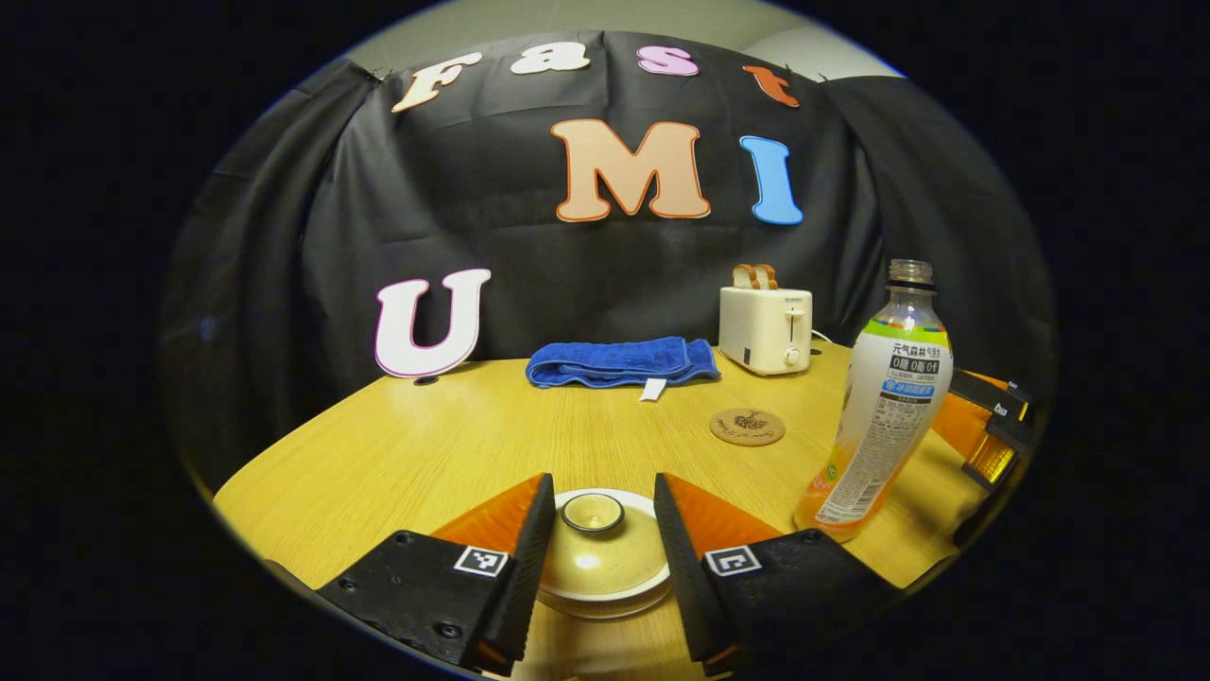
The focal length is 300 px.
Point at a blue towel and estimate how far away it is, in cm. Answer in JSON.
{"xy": [602, 365], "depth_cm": 50.5}
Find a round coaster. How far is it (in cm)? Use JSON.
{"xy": [741, 427], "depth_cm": 29.1}
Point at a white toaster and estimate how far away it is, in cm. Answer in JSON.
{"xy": [762, 315], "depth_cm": 42.0}
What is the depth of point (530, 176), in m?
0.573
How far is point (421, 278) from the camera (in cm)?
62.8
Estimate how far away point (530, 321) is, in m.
0.666
